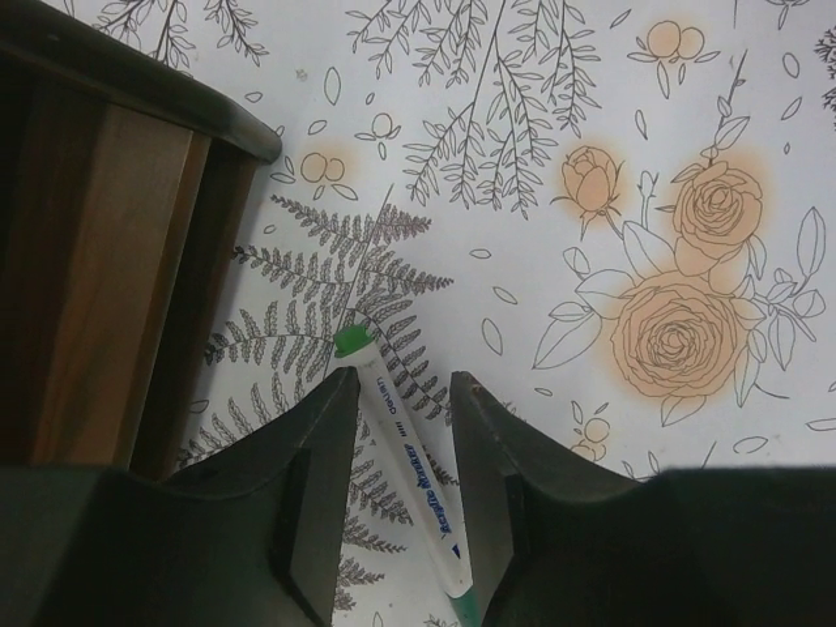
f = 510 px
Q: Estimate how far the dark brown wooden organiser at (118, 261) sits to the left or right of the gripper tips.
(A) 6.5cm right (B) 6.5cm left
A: B
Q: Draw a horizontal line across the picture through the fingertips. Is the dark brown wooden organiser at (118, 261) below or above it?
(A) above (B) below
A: A
